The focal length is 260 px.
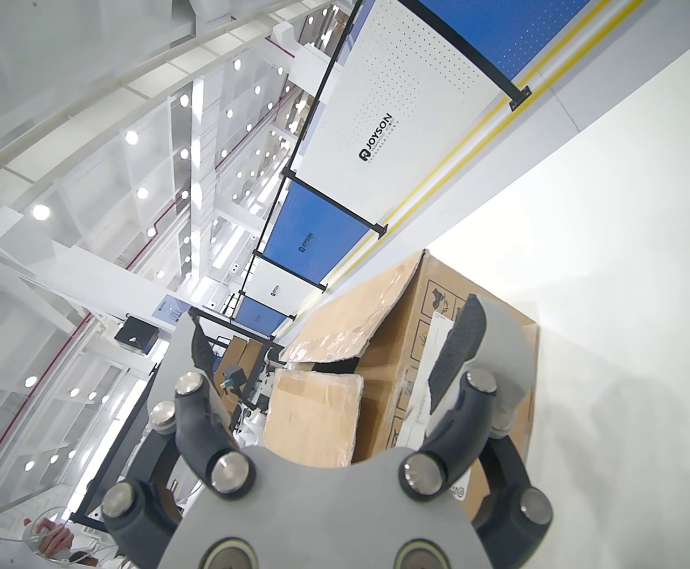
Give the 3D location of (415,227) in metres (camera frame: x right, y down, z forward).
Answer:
(0.668, -0.504, 2.119)

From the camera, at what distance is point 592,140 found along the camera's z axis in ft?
0.964

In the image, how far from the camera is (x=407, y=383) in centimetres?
19.1

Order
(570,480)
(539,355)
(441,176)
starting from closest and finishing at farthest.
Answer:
(570,480), (539,355), (441,176)

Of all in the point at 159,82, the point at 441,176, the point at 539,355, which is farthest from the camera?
the point at 159,82

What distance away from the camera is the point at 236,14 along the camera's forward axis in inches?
162.82

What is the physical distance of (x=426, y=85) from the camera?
1653 mm

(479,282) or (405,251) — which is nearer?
(479,282)

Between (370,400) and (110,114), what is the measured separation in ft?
15.310

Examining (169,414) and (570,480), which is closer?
(169,414)

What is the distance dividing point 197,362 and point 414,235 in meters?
2.163

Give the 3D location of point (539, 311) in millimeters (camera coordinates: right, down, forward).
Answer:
(229, 25, 279)

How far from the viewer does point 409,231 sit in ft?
7.259

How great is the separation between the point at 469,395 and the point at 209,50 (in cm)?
570.6

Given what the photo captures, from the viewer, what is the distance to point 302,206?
104.29 inches

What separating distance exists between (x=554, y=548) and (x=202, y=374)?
0.963ft

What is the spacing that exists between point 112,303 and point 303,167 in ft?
9.981

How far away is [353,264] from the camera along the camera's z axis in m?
3.095

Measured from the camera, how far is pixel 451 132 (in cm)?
186.8

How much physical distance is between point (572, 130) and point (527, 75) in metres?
0.763

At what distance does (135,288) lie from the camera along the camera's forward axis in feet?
11.328

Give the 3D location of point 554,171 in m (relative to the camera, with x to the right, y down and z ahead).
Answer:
(0.305, -0.165, 0.333)

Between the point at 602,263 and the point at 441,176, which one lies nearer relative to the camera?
the point at 602,263
